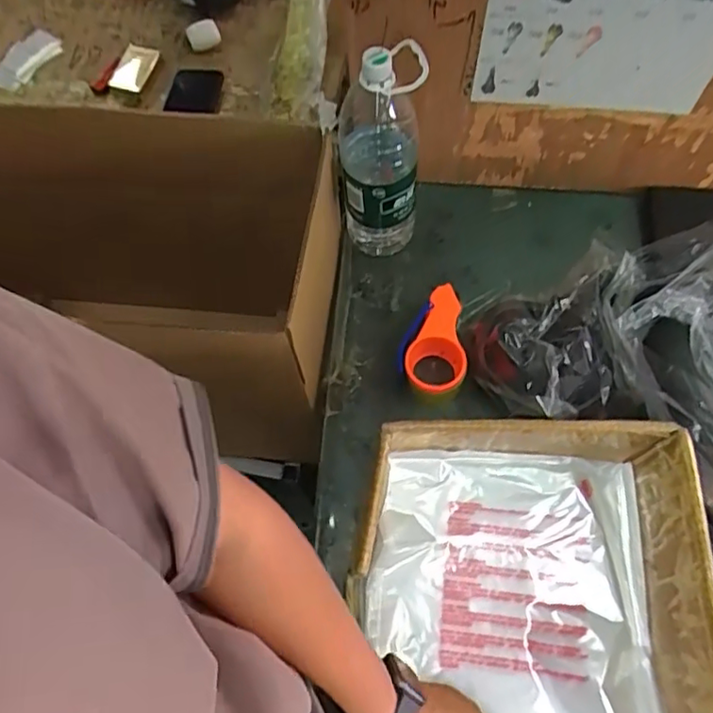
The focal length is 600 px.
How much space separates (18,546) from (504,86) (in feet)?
2.56

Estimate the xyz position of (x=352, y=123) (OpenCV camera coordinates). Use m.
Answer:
(-0.005, -0.295, 0.759)

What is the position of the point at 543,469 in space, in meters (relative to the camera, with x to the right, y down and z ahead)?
(0.209, 0.126, 0.672)

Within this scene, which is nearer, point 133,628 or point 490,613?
point 133,628

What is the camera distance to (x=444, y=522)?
2.206ft

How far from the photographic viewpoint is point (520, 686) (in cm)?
62.0

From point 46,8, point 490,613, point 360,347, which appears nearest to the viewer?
point 490,613

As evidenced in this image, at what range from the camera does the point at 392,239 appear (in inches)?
34.52

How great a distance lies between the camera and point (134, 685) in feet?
0.68

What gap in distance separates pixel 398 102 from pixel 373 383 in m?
0.36

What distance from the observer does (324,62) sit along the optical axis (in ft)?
2.87

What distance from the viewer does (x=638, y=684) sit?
0.60 metres

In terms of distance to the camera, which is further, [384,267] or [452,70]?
[384,267]

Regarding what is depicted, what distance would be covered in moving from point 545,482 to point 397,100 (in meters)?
0.46

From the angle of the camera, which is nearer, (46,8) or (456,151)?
(456,151)

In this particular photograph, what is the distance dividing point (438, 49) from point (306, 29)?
278mm

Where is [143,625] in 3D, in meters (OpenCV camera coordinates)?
(-0.079, 0.100, 0.223)

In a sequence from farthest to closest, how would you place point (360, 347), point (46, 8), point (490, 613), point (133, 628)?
point (46, 8), point (360, 347), point (490, 613), point (133, 628)

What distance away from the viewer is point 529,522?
0.67 meters

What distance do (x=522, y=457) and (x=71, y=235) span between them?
78.6cm

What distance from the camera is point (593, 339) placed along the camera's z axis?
745 mm

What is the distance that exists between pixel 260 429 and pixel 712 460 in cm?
65.6

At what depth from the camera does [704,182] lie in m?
0.90
